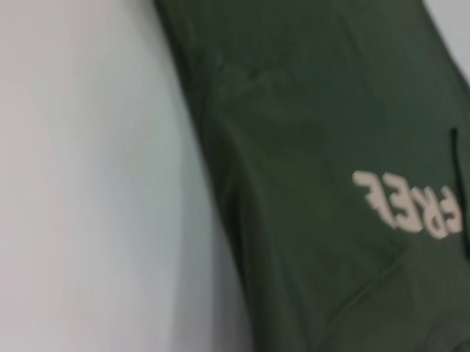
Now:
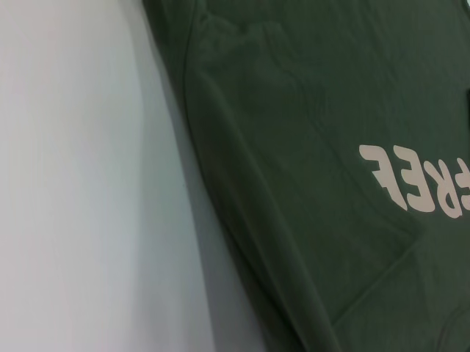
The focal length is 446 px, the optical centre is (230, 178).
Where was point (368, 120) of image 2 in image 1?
[361, 151]
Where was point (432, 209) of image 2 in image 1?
[419, 229]
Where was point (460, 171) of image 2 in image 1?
[446, 197]
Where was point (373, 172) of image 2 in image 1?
[366, 195]
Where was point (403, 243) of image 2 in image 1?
[392, 256]
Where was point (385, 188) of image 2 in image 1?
[377, 209]
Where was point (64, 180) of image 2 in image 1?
[117, 192]
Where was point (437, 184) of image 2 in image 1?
[424, 207]
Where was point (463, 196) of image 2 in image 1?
[448, 220]
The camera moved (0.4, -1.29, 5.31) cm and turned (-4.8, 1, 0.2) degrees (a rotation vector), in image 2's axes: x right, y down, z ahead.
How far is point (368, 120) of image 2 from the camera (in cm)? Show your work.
Same point in image 1: (361, 151)
Lens distortion: small
Corrected for the turn = (361, 151) rotated by (4.8, -1, -0.2) degrees = (354, 113)
Disparity in x = 354 - 368 = -14 px
Pixels from centre = 354 - 230 = 124 px
Depth = (focal length × move right - pixels from centre × move ahead) / disparity = (446 × 0.4 - 124 × 5.31) / (-14) = (178.4 - 658.44) / (-14) = -480.04 / (-14) = 34.3 cm
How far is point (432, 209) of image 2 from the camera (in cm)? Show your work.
Same point in image 1: (419, 229)
Lens distortion: small
Corrected for the turn = (419, 229) rotated by (4.8, -1, -0.2) degrees = (409, 191)
Disparity in x = 409 - 432 = -23 px
Pixels from centre = 409 - 230 = 179 px
Depth = (focal length × move right - pixels from centre × move ahead) / disparity = (446 × 0.4 - 179 × 5.31) / (-23) = (178.4 - 950.49) / (-23) = -772.09 / (-23) = 33.6 cm
